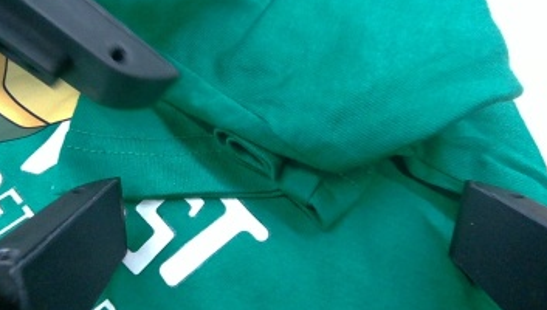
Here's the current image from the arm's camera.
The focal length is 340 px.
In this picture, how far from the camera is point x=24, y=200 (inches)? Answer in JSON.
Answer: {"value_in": 3.8}
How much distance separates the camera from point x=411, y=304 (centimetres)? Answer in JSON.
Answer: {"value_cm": 8.9}
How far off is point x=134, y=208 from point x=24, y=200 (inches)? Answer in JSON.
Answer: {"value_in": 1.3}
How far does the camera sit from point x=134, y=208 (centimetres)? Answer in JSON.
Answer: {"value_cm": 9.8}
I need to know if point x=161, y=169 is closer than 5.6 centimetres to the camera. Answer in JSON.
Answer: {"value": false}
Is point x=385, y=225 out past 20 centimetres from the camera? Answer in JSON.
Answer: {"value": false}
